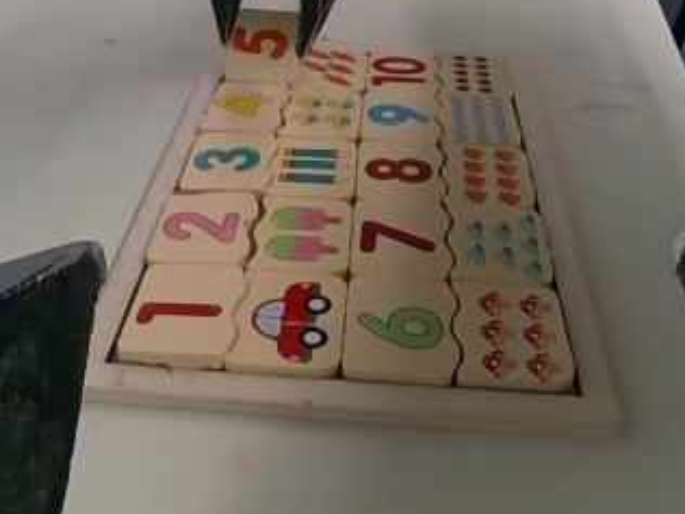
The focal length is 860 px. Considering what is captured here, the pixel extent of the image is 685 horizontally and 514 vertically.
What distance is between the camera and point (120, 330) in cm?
21.8

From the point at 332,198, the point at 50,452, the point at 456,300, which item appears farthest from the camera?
the point at 332,198

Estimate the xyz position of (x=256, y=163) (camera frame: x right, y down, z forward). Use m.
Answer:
(-0.028, -0.031, 0.277)

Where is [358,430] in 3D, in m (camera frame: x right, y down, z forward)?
(0.003, 0.039, 0.199)

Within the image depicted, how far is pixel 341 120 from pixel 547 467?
15.2 centimetres

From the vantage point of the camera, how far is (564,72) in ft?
1.154

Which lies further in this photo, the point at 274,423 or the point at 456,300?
the point at 456,300

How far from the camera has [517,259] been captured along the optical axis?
24.5 centimetres

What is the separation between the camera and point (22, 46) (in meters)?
0.352

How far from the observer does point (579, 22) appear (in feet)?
1.285

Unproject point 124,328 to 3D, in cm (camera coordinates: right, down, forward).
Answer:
(-5.5, 1.8, 21.6)

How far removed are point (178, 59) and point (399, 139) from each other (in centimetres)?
11.0

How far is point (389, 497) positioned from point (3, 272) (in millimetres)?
120

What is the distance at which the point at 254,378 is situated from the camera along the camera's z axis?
206 mm

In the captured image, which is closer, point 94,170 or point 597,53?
point 94,170

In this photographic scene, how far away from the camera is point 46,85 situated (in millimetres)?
324

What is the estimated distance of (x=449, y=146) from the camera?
0.953 ft

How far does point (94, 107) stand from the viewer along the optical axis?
0.313m

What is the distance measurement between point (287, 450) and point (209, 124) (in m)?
0.143

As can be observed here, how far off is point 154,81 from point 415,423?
191 mm

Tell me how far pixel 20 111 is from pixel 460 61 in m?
0.172

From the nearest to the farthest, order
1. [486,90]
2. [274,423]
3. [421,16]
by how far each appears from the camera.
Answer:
[274,423] → [486,90] → [421,16]

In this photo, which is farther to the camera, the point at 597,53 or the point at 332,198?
the point at 597,53
